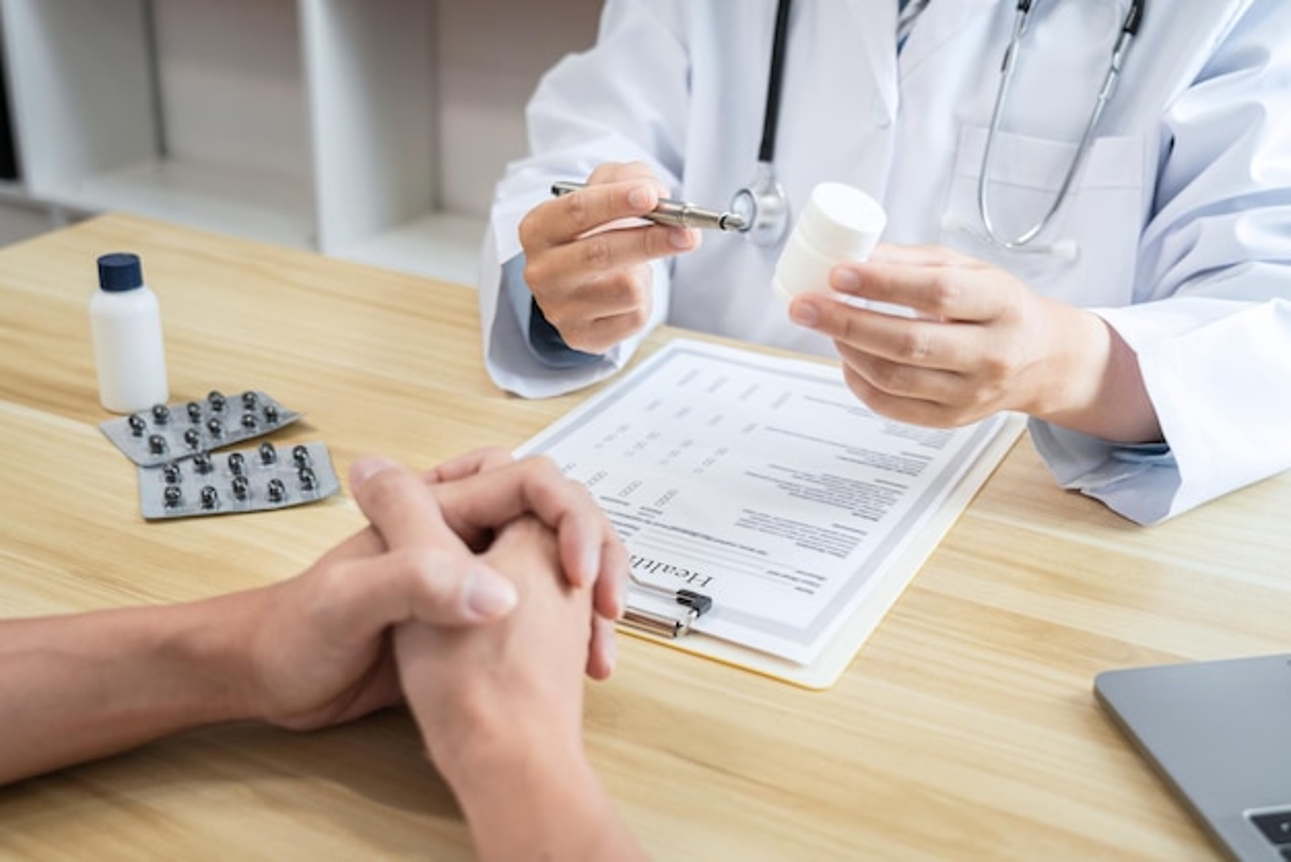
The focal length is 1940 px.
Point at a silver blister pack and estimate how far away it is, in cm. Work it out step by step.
Pixel: (238, 481)
Edges: (139, 493), (335, 471)
Apparent size = √((335 − 139)² + (493 − 471)²) = 197 px
True size ≈ 10.4 cm
Distance from the camera = focal length × true size / apparent size = 1940 × 10.4 / 197 = 102.4 cm
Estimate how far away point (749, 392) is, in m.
1.162
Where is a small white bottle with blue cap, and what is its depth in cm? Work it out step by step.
Pixel: (126, 337)
Edges: (116, 252), (137, 411)
Apparent size = √((137 − 116)² + (411 − 252)²) = 160 px
True size ≈ 9.0 cm
Distance from the camera = focal length × true size / apparent size = 1940 × 9.0 / 160 = 109.1 cm
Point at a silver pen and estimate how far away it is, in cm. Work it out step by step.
Pixel: (673, 211)
Edges: (551, 186), (747, 227)
Apparent size = √((747 − 551)² + (227 − 186)²) = 200 px
True size ≈ 10.9 cm
Distance from the camera = focal length × true size / apparent size = 1940 × 10.9 / 200 = 105.7 cm
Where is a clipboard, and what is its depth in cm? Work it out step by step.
Pixel: (681, 425)
Edges: (545, 429), (929, 553)
Apparent size = √((929 − 545)² + (553 − 429)²) = 404 px
True size ≈ 22.0 cm
Distance from the camera = focal length × true size / apparent size = 1940 × 22.0 / 404 = 105.6 cm
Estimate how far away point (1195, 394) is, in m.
1.066
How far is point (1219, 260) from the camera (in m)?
1.131
